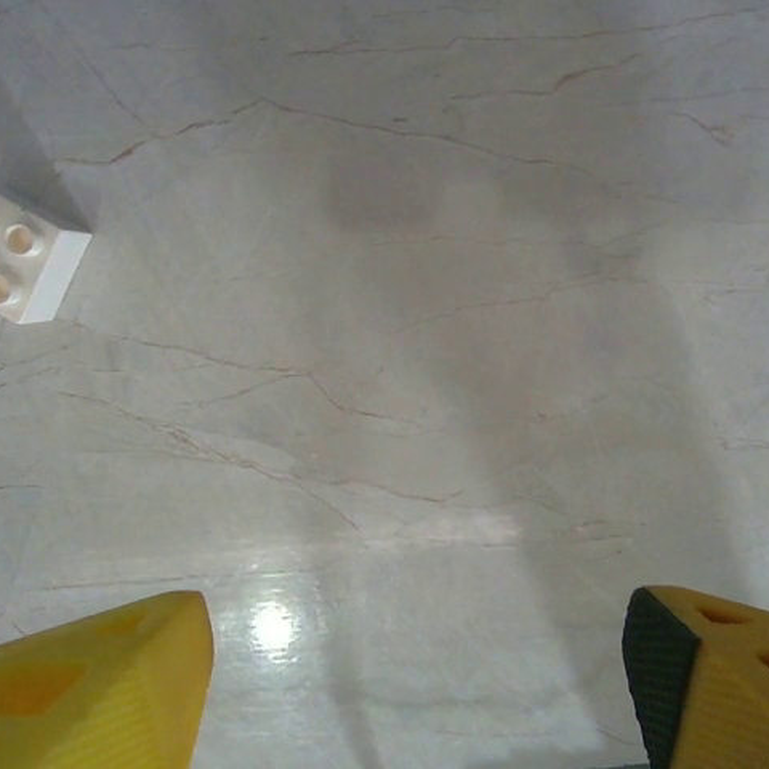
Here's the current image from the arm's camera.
Would you say the end effector should go up or down, in its camera view, to point directly at the square four-stud white brick? Reply in plain English. Move up in the image.
Lateral shift needed to align the end effector with the square four-stud white brick? Reply in plain English. Approximately 0.119 m to the left.
How deep is the square four-stud white brick relative to the fingertips, in the gripper's pointing direction? Reply in plain English. Around 0.111 m to go.
